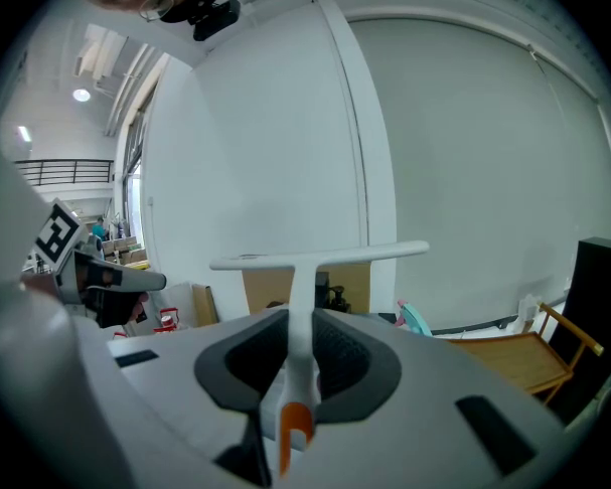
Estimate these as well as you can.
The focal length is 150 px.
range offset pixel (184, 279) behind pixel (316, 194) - 0.463 m.
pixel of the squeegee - (316, 259)
